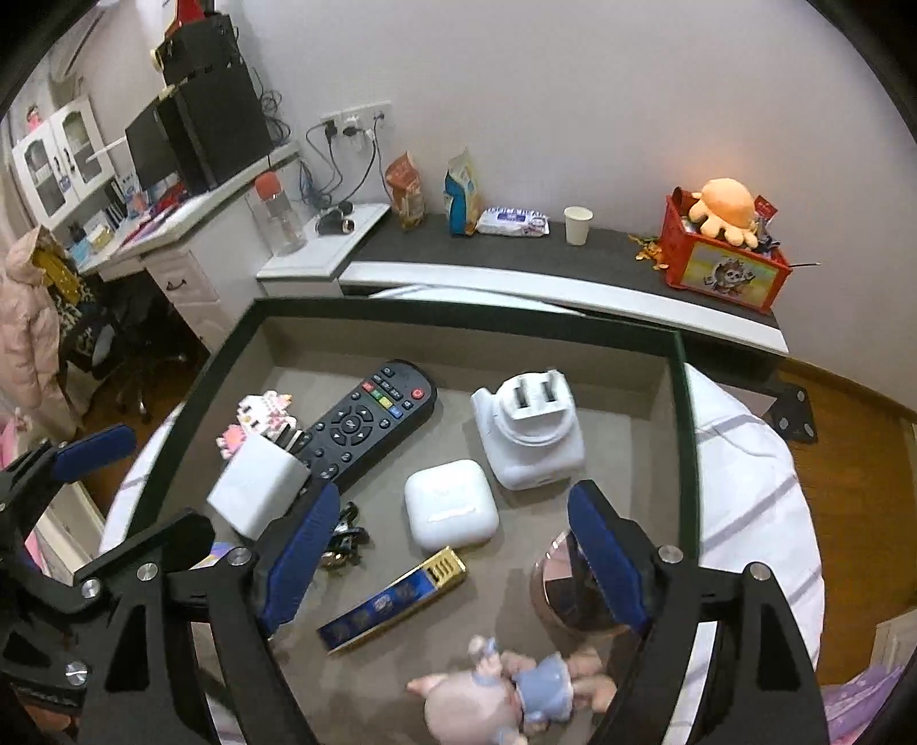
If this image loads line by line from the bottom up, which of the black remote or the blue-and-gold lighter appears on screen first? the blue-and-gold lighter
Suppose a cable pulls the blue-and-gold lighter and the black remote toward the lens at the same speed. Does the black remote arrive first? no
Would pulling the blue-and-gold lighter toward the white charger block seen at (258, 487) mean dragging it to the left in the image? yes
From the viewpoint of someone looking back toward the camera, is the white charger block seen at (258, 487) left of the blue-and-gold lighter? no
If the image is covered over from the top downward, is the white charger block seen at (258, 487) hidden before the blue-and-gold lighter? yes
